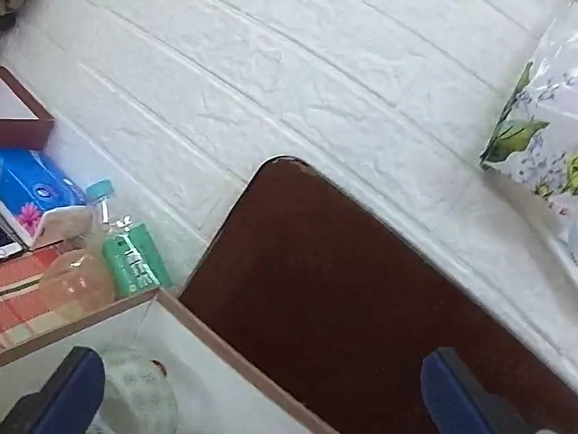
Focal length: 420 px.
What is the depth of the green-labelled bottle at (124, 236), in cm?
44.5
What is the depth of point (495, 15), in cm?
32.1
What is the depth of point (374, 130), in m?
0.38
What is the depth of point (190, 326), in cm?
32.5
